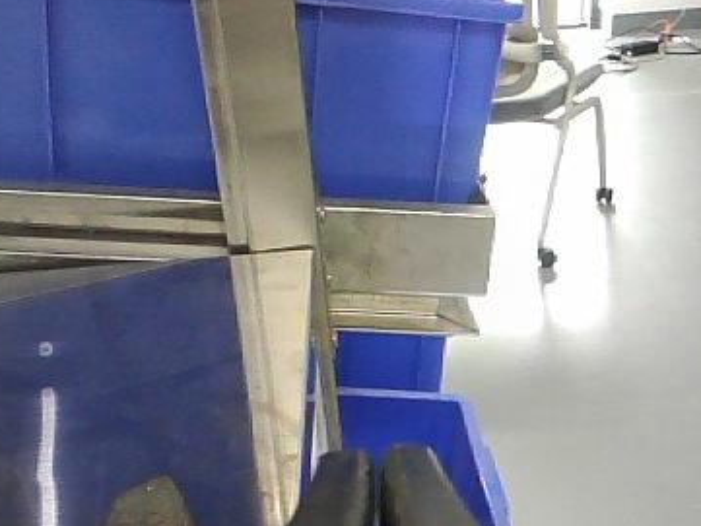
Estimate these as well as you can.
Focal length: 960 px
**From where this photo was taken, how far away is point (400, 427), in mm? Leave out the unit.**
1240

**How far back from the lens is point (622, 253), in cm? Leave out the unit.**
339.7

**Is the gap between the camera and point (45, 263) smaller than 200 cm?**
Yep

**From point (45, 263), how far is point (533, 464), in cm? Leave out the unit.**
171.1

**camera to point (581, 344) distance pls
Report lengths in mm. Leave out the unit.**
2829

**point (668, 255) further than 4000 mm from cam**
Nope

